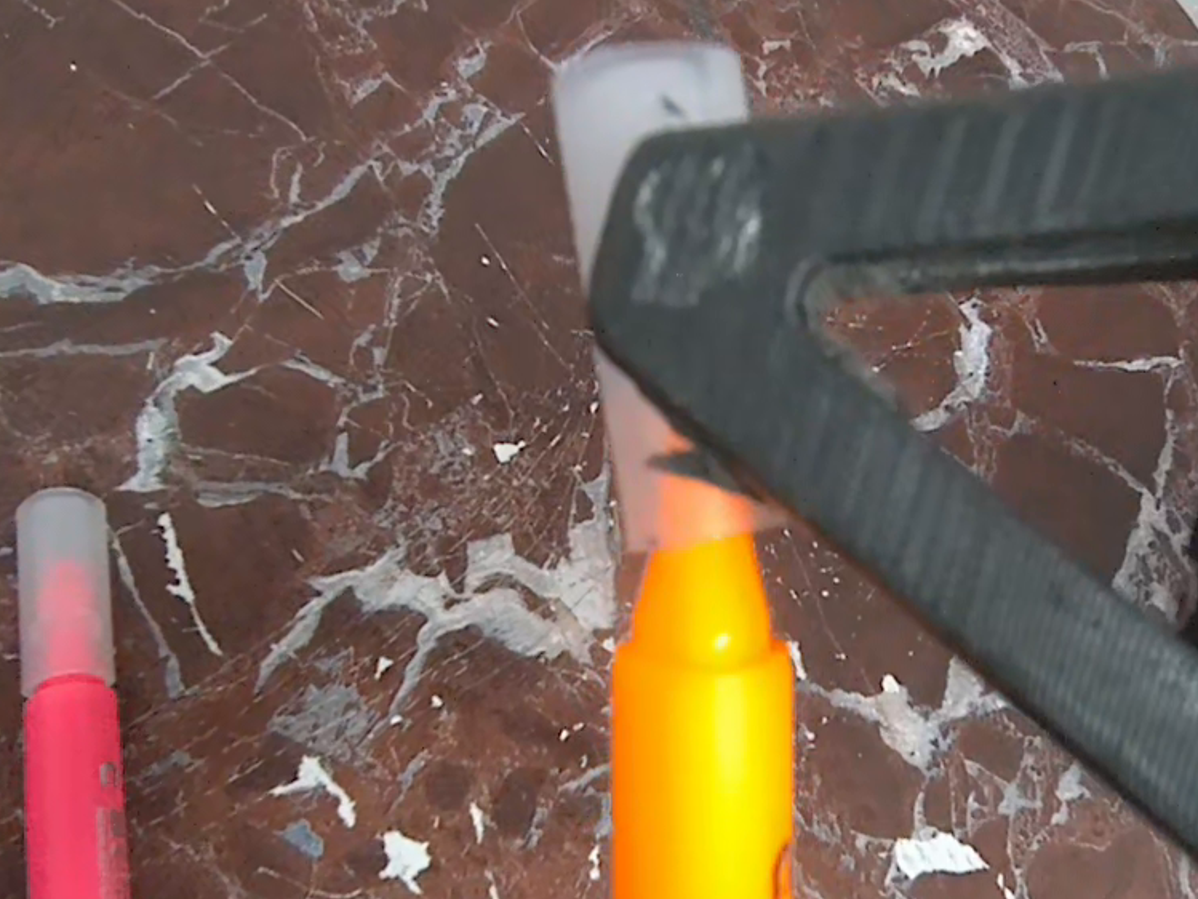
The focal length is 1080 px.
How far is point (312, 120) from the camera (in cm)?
29.0
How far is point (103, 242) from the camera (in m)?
0.251
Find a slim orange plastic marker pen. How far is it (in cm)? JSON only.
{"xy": [699, 690], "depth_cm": 7.8}
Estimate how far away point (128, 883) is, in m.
0.195
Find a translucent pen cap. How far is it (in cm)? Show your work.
Location: (59, 523)
Endpoints: (60, 488), (68, 675)
Apparent size = sqrt((68 - 60)**2 + (675 - 488)**2) = 187 px
Real size ~ 3.5 cm
Distance = focal length * real size / apparent size = 1080 * 3.5 / 187 = 20.2 cm
